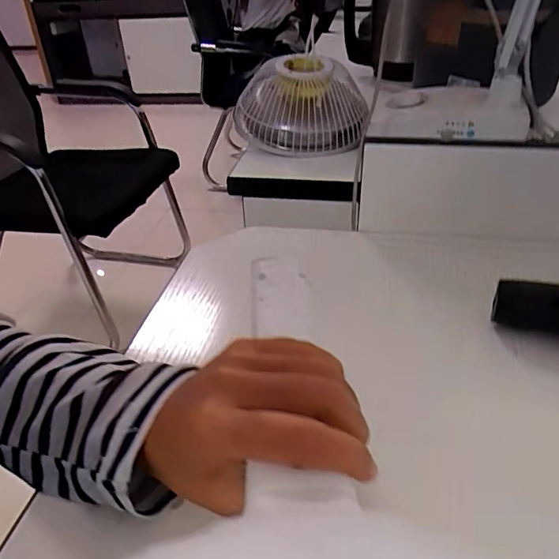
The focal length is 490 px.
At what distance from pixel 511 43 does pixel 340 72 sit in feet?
0.691

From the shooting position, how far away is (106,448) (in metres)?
0.235

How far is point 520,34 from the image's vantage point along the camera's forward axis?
1.826ft

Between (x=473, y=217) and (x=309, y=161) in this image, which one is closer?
(x=473, y=217)

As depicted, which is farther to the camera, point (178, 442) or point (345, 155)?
point (345, 155)

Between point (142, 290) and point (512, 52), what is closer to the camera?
point (512, 52)

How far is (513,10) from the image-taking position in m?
0.557

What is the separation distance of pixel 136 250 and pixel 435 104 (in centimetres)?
163.4

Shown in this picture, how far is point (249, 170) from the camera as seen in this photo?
2.031 feet

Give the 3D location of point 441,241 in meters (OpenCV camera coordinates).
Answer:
(0.156, -0.036, 0.474)

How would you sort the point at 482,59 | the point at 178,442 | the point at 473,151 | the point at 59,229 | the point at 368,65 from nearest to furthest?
the point at 178,442 < the point at 473,151 < the point at 482,59 < the point at 368,65 < the point at 59,229

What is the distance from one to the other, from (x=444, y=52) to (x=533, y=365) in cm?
55.1

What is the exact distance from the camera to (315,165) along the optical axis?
2.112 feet

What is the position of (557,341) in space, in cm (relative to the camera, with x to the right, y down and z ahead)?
(19.1, 4.3, 33.9)

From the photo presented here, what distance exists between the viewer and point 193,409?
7.79 inches

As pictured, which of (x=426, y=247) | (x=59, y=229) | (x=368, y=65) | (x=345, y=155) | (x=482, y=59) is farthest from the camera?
(x=59, y=229)

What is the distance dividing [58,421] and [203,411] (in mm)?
110

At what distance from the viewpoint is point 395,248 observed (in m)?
0.482

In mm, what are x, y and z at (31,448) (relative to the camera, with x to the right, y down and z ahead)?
(-133, 90, 264)

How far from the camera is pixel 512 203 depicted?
444 mm

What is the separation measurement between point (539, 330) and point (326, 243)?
0.218 metres

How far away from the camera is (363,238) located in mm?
486

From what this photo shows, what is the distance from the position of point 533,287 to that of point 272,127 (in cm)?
41.0
